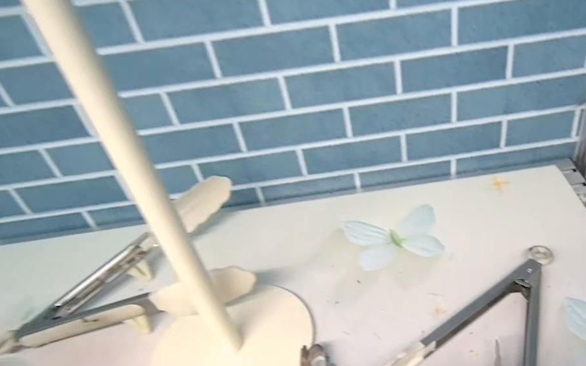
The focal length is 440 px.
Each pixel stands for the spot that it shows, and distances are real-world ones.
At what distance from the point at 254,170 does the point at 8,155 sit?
0.278 m

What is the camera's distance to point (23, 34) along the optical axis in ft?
1.758

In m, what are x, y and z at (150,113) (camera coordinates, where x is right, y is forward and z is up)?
(-0.152, 0.566, 0.067)

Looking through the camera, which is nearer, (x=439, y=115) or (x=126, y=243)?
(x=439, y=115)

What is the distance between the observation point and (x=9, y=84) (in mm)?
567

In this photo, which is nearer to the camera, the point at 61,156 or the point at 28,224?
the point at 61,156

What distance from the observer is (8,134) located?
59.8 centimetres

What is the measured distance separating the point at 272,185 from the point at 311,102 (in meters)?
0.121

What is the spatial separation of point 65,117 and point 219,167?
0.545ft

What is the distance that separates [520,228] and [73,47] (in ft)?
1.309

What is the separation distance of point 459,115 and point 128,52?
0.363 meters

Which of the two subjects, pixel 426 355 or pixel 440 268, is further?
pixel 440 268

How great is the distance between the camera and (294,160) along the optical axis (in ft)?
1.867

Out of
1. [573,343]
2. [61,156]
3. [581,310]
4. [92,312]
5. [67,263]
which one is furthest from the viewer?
[61,156]

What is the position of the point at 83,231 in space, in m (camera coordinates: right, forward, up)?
(-0.265, 0.655, -0.068)

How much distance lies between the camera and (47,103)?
57.3cm

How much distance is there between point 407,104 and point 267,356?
0.992 ft

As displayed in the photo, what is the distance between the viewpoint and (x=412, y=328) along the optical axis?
368mm

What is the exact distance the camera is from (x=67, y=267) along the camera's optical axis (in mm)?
562

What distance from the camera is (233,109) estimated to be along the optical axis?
0.545 meters

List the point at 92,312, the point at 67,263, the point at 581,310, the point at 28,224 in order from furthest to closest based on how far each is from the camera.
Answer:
1. the point at 28,224
2. the point at 67,263
3. the point at 92,312
4. the point at 581,310

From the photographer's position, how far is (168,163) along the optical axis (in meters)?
0.598

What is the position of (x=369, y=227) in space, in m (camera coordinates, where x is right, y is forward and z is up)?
(0.089, 0.489, -0.048)
